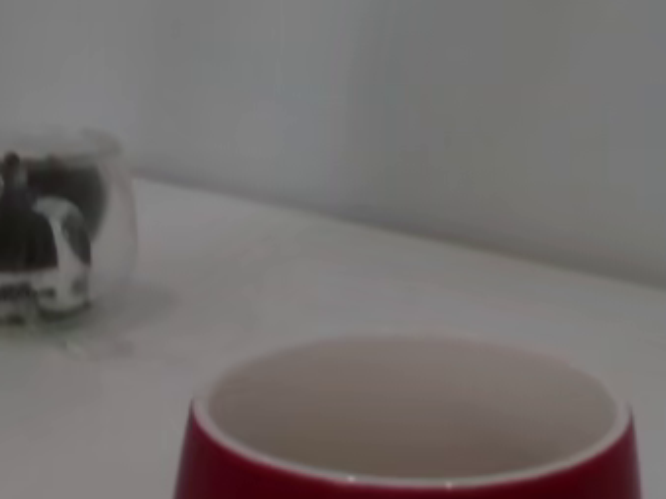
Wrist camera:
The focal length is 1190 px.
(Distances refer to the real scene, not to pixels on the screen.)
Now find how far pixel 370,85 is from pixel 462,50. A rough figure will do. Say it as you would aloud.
seven centimetres

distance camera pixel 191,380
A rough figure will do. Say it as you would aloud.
fifty-three centimetres

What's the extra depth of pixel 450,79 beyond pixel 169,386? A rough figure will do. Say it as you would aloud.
twenty centimetres

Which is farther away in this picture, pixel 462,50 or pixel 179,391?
pixel 462,50

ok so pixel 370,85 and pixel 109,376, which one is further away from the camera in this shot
pixel 370,85

